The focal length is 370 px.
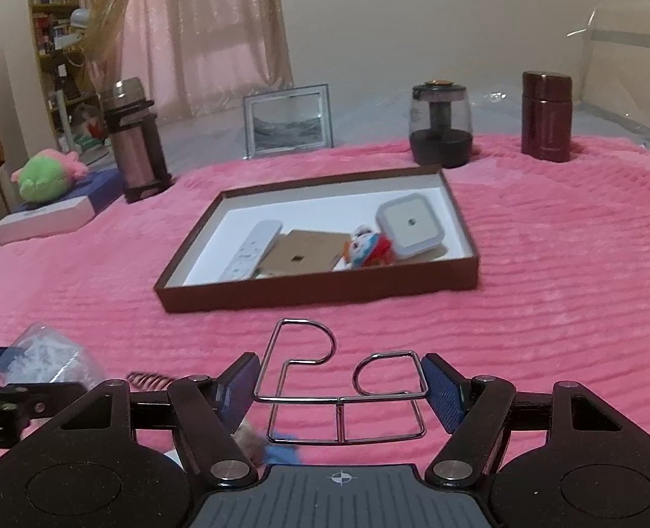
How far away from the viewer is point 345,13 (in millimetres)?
1177

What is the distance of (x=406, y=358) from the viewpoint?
0.29m

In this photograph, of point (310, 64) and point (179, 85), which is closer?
point (310, 64)

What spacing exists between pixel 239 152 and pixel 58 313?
690 millimetres

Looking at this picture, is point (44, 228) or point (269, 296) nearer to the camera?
point (269, 296)

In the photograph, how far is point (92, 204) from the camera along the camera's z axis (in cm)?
75.1

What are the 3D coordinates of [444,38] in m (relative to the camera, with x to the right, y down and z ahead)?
(0.441, -0.857, 1.204)

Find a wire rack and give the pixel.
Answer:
(342, 402)

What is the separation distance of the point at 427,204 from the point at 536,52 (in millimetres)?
1324

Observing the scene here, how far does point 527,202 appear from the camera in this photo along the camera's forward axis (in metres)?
0.49

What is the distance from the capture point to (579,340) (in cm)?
27.0

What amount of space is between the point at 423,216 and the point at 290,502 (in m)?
0.38

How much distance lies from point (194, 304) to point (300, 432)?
203mm

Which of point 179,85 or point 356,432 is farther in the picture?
point 179,85

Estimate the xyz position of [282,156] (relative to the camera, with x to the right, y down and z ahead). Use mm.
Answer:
(-98, -247, 843)

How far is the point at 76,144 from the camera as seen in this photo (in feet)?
5.89

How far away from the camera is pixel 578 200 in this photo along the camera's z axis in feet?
1.57

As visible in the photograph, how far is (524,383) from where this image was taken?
0.25 metres
